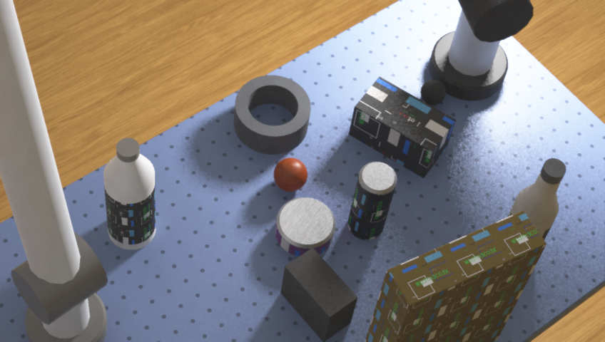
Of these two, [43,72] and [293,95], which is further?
[43,72]

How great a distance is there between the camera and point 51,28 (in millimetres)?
2737

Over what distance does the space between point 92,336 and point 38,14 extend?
1.308m

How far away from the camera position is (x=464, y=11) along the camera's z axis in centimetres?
181.6

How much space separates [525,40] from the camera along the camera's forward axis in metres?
2.843

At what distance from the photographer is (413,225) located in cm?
180.3

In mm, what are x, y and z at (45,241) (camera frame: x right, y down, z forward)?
(-300, 82, 1433)

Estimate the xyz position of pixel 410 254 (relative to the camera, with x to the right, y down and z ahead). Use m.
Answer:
(0.156, 0.121, 1.775)

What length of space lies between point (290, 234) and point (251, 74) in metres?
1.033

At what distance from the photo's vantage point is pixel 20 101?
4.146 feet

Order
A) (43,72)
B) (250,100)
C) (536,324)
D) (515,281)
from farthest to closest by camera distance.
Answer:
(43,72)
(250,100)
(536,324)
(515,281)

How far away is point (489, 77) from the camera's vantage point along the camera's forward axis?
6.314 feet

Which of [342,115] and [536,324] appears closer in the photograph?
[536,324]

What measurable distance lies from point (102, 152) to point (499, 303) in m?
1.208

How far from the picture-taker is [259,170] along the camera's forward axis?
6.007 feet

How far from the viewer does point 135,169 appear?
1601 mm

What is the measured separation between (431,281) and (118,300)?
1.566ft
